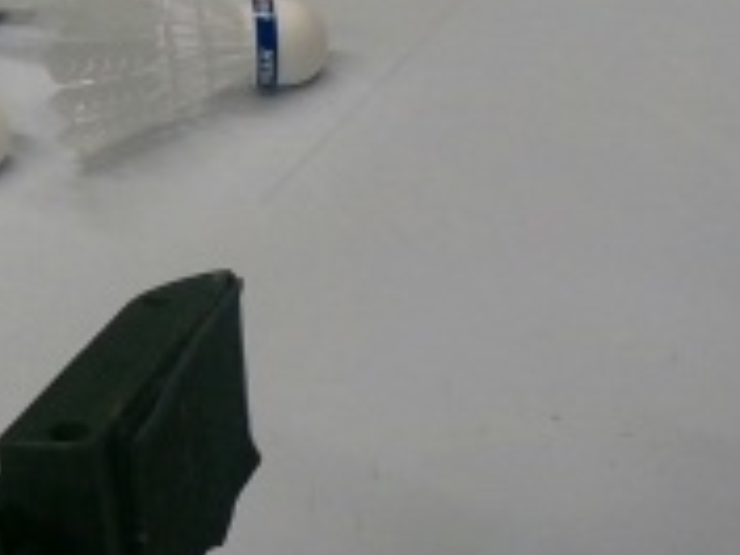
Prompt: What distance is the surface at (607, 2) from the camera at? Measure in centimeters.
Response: 28.5 cm

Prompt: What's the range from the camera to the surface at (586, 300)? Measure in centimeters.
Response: 19.1 cm

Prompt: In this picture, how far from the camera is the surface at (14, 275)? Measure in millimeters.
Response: 240 mm

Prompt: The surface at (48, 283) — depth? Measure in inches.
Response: 9.2 in

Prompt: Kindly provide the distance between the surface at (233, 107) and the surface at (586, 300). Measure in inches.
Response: 5.4 in

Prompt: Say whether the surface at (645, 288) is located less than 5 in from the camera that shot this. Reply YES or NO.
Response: NO

